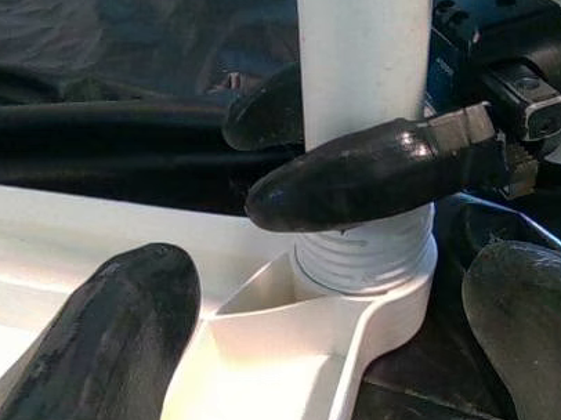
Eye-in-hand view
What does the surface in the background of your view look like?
It is a dark, shiny, wrinkled sheet that looks like black plastic.
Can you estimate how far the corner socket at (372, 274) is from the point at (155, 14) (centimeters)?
32.7 cm.
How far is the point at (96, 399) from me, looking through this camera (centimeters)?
6.0 cm.
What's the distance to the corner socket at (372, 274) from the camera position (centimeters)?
18.5 cm.
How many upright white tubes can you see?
Just one.
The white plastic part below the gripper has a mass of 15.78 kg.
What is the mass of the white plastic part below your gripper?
Its mass is 15.78 kg.
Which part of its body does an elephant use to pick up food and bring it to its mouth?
An elephant uses its trunk.
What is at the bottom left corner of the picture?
A black, rounded gripper fingertip.
